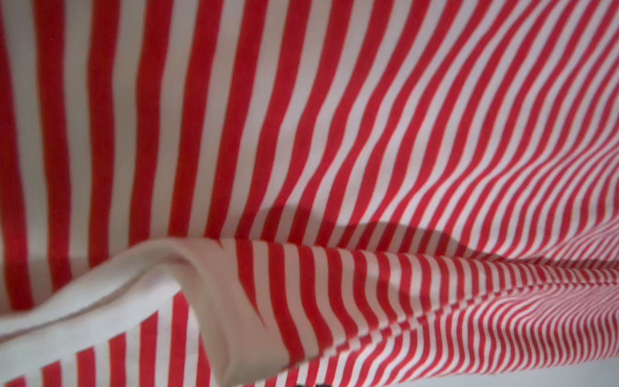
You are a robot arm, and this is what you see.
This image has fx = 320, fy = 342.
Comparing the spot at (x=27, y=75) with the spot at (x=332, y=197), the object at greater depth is the spot at (x=332, y=197).
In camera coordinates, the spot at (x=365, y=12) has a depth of 9 cm.
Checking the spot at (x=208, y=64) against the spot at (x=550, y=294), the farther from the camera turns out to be the spot at (x=550, y=294).
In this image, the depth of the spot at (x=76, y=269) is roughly 9 cm.
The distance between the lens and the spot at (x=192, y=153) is 9 cm.
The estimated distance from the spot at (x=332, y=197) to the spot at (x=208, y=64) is 5 cm.
